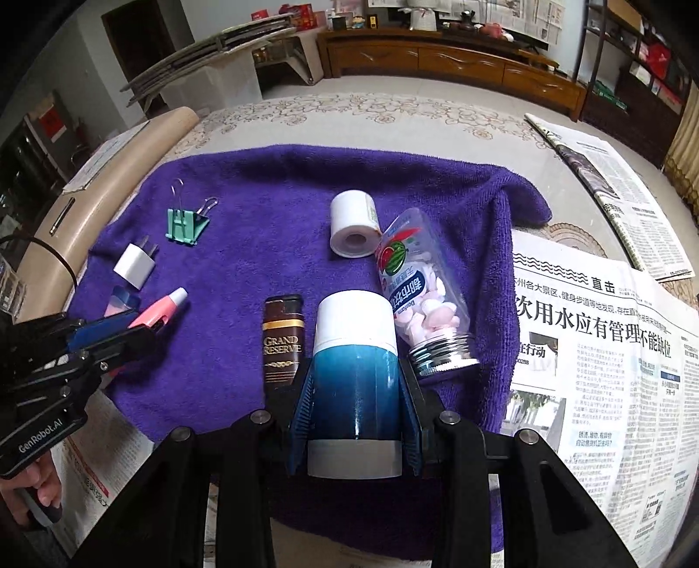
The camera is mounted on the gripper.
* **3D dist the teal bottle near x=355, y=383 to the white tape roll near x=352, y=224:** 9 centimetres
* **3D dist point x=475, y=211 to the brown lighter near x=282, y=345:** 13 centimetres
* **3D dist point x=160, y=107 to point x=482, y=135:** 198 centimetres
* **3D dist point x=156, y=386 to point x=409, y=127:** 33 centimetres
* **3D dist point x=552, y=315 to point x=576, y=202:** 14 centimetres
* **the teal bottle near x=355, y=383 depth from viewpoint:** 9 centimetres
